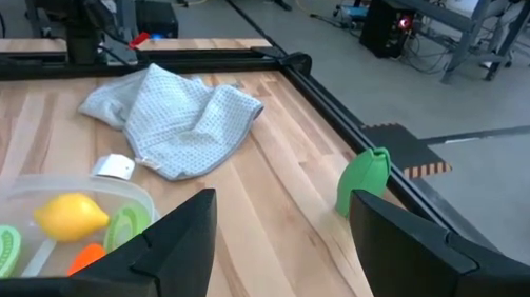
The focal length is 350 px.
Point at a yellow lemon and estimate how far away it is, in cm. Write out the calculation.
Location: (70, 218)
Edges: (60, 194), (81, 237)
Size in the image = √((81 - 60)² + (237 - 194)²) = 48 px
Physical size ≈ 4.3 cm
Depth = focal length × physical size / size in the image = 350 × 4.3 / 48 = 31.4 cm
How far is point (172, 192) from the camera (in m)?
0.402
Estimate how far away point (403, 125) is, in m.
2.462
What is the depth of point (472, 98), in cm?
305.0
